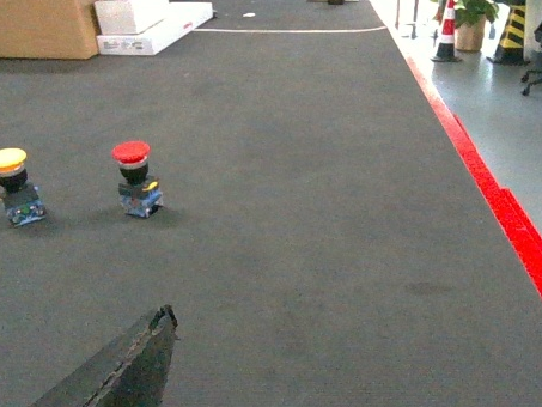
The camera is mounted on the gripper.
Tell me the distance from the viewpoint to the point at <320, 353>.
Looks like 37.1 centimeters.
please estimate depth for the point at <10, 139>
I'd say 79.2 centimeters.
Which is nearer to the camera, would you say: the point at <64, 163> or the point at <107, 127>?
It's the point at <64, 163>.
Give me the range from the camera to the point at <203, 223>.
Somewhere near 54.5 centimeters.
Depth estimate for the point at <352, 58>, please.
Somewhere near 115.6 centimeters.
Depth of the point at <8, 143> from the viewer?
Somewhere near 77.4 centimeters.
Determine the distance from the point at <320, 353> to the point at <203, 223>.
That's roughly 22.7 centimeters.
